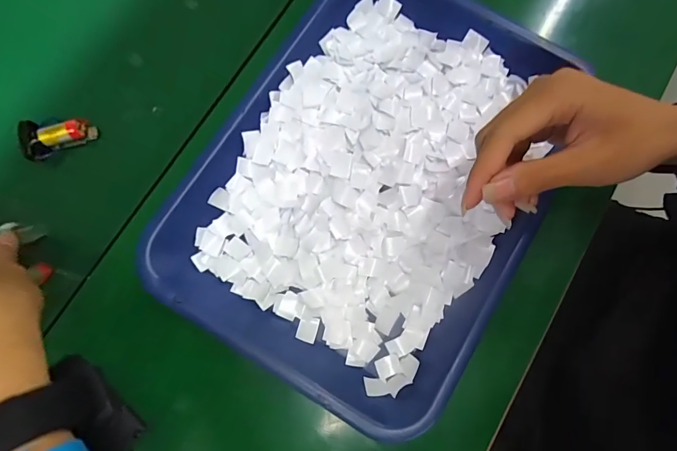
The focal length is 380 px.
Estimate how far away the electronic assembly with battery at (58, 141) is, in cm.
31.6
